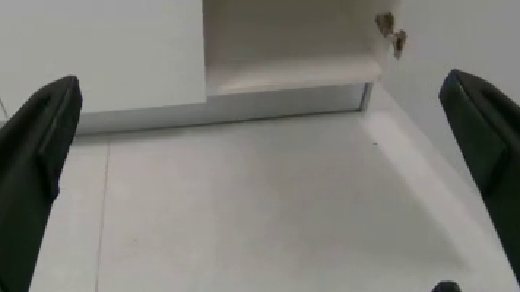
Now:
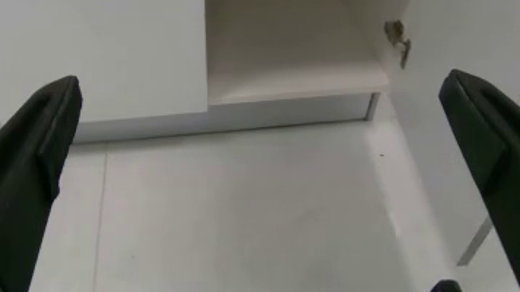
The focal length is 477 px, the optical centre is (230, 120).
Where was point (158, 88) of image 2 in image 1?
[158, 79]
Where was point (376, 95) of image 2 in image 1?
[369, 85]
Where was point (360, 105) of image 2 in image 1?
[354, 96]
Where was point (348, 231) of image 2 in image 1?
[342, 214]
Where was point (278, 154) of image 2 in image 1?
[275, 142]
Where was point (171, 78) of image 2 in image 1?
[171, 69]
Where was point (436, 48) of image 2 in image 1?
[424, 37]
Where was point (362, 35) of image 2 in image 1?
[356, 28]
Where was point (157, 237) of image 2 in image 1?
[158, 222]
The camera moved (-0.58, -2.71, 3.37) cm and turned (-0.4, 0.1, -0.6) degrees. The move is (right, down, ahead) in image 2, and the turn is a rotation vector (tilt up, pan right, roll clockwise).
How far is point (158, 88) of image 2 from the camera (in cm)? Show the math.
In image 1: (158, 79)
Lens distortion: small
Without the rotation = (158, 79) rotated by (0.4, -0.1, 0.6) degrees = (158, 75)
Parallax in y = 75 − 88 = -13 px
Pixels from centre = 75 − 120 = -45 px
Depth = (focal length × move down − pixels from centre × move ahead) ÷ parallax = (477 × (-2.71) − (-45) × 3.37) ÷ (-13) = (-1292.67 − (-151.65)) ÷ (-13) = -1141.02 ÷ (-13) = 87.8 cm
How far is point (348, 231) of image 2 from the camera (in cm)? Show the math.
In image 1: (342, 214)
Lens distortion: small
Without the rotation = (342, 214) rotated by (0.4, -0.1, 0.6) degrees = (340, 212)
Parallax in y = 212 − 231 = -19 px
Pixels from centre = 212 − 120 = 92 px
Depth = (focal length × move down − pixels from centre × move ahead) ÷ parallax = (477 × (-2.71) − 92 × 3.37) ÷ (-19) = (-1292.67 − 310.04) ÷ (-19) = -1602.71 ÷ (-19) = 84.4 cm
